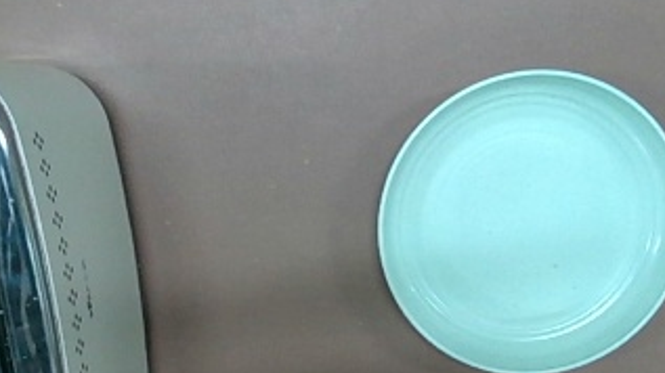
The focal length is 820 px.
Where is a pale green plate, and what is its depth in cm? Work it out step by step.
Position in the image: (533, 221)
Edge pixels: (468, 91), (600, 355)
Apparent span = sqrt((600 - 468)^2 + (355 - 91)^2) = 295 px
True span: about 19.6 cm
Depth = focal length * true span / apparent span = 820 * 19.6 / 295 = 54.5 cm
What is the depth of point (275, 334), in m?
0.561
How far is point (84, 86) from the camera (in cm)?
50.4
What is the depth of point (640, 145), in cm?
51.7
